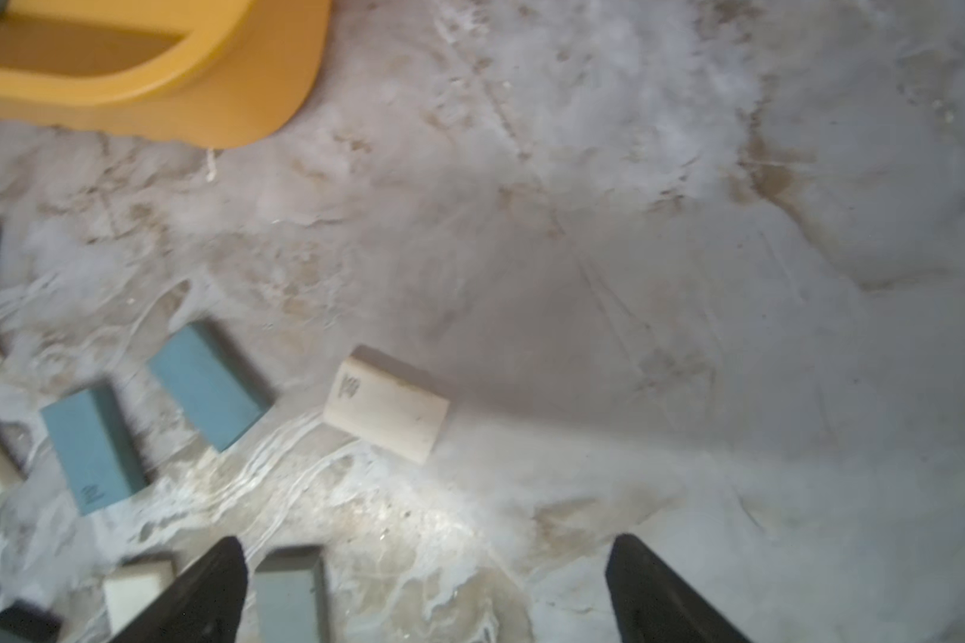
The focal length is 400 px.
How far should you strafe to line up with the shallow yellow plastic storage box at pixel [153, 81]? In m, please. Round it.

Probably 0.06 metres to the left.

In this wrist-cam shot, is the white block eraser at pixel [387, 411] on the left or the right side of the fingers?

Easy: left.

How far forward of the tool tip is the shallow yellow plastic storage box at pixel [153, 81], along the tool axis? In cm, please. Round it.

Roughly 4 centimetres.

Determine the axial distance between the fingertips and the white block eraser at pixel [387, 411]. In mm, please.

Around 60 millimetres to go.

